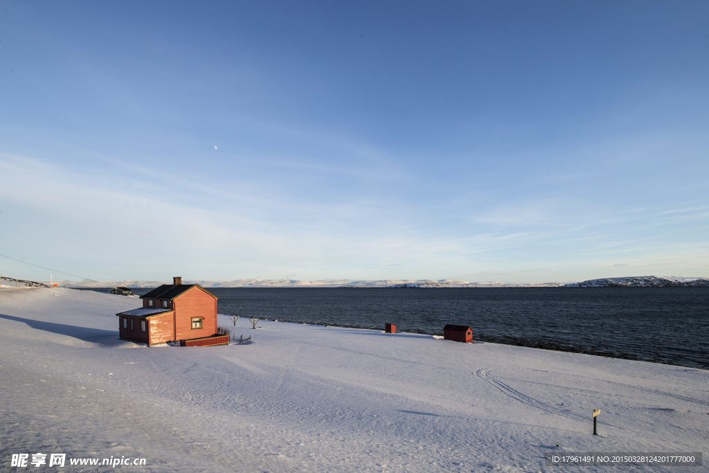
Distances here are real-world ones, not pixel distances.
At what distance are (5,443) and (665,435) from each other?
1018 inches

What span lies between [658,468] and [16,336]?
48.5m

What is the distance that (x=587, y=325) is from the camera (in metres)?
61.4

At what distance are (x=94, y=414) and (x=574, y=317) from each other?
8490 centimetres

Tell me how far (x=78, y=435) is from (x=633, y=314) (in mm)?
100406

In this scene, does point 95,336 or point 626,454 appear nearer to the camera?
point 626,454

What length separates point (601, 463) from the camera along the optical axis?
12.8m

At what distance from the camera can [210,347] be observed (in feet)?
111

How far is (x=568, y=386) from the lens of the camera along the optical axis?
2338cm

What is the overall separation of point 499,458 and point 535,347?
32.1 m

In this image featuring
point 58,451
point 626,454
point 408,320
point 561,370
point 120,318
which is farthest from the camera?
point 408,320

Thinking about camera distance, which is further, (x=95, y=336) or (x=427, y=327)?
(x=427, y=327)

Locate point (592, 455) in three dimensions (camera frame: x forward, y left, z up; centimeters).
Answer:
(1334, -936, -861)

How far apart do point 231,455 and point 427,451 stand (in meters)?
7.34

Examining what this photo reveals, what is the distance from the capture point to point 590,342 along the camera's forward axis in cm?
4447

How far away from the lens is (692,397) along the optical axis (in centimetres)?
2158

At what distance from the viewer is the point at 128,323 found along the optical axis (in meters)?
35.2

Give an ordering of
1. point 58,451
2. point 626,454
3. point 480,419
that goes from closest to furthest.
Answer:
1. point 58,451
2. point 626,454
3. point 480,419

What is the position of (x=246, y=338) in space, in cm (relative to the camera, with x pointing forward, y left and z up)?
(3862, 1227, -1168)

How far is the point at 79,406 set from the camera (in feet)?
50.3

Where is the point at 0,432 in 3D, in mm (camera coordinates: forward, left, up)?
(11078, 11576, -6405)

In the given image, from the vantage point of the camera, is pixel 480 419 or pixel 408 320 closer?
pixel 480 419

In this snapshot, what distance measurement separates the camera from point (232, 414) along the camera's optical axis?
54.0ft
